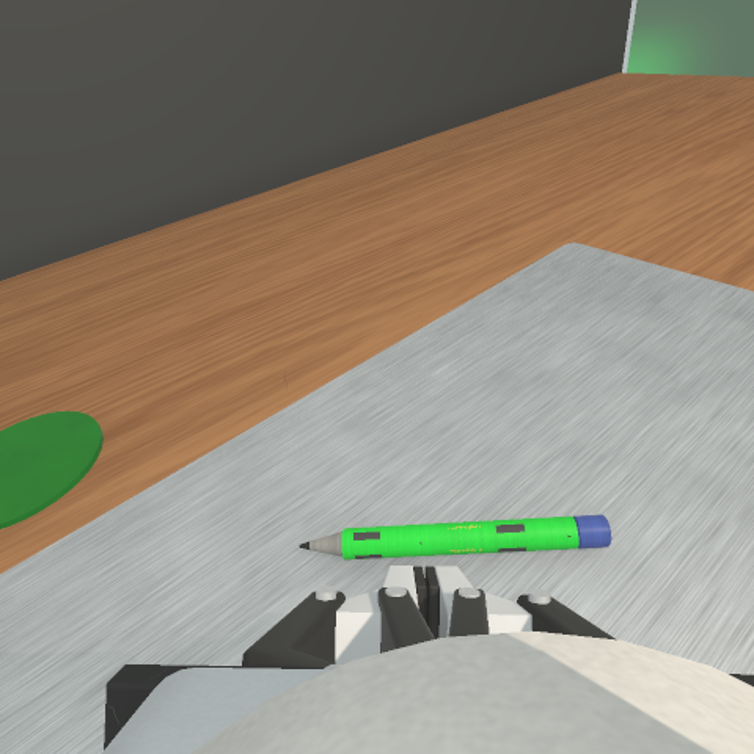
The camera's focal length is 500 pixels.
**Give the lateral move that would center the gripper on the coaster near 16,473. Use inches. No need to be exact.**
Left 10 in.

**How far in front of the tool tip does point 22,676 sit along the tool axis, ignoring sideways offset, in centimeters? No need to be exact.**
About 10 cm.

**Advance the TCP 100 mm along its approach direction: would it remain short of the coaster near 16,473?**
Yes.

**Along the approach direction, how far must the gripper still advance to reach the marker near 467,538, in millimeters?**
About 103 mm.

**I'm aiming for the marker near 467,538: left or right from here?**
Right.

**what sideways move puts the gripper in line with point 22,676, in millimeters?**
Left 174 mm.

